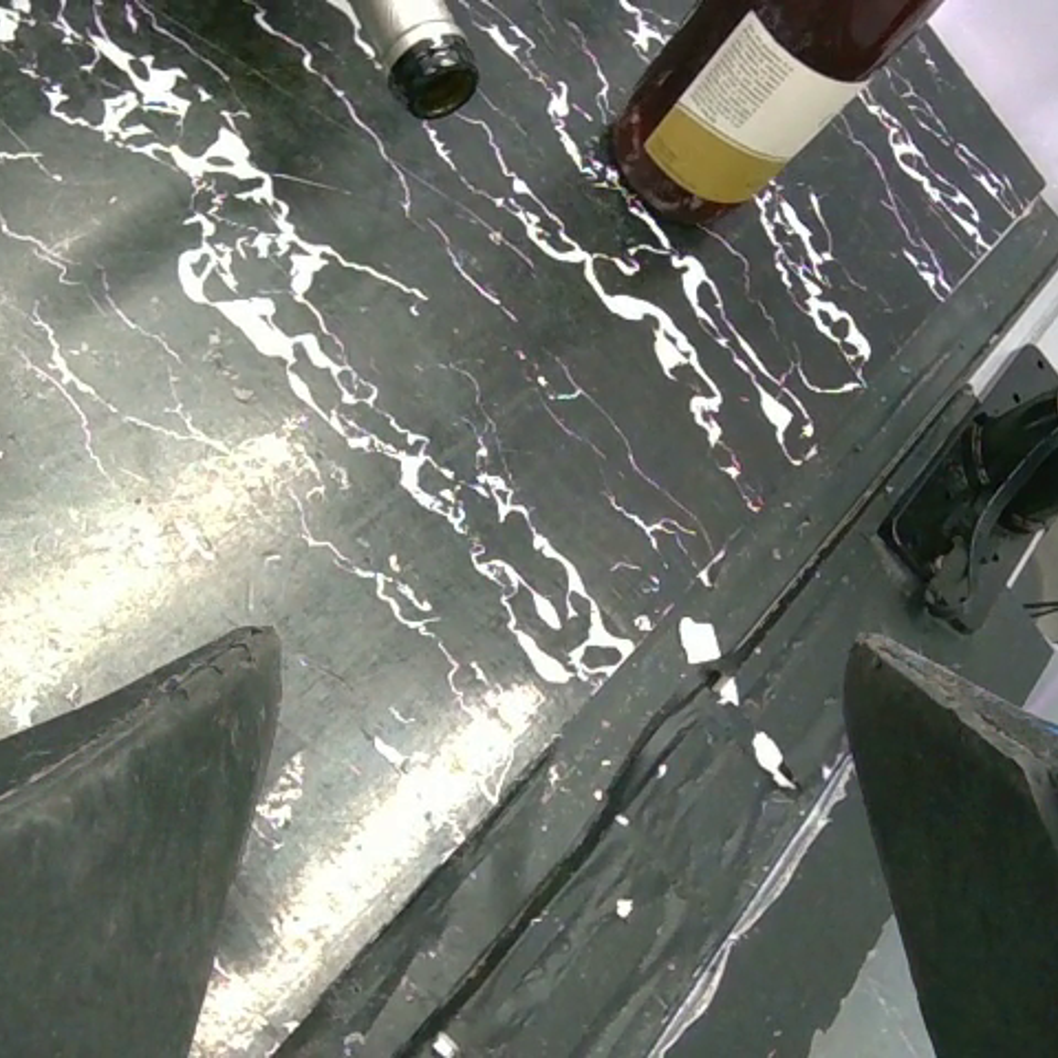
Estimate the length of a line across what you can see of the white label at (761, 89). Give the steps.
True size ~ 5.5 cm
Edges: (713, 59), (821, 128)
Apparent size = sqrt((821 - 713)**2 + (128 - 59)**2) = 128 px
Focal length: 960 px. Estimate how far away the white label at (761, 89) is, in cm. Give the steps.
Distance from the camera = focal length * true size / apparent size = 960 * 5.5 / 128 = 41.2 cm
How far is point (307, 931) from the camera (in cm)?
28.8
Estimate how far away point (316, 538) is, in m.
0.326
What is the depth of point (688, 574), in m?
0.399
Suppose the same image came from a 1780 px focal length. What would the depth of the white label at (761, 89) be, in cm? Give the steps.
Distance from the camera = focal length * true size / apparent size = 1780 * 5.5 / 128 = 76.5 cm
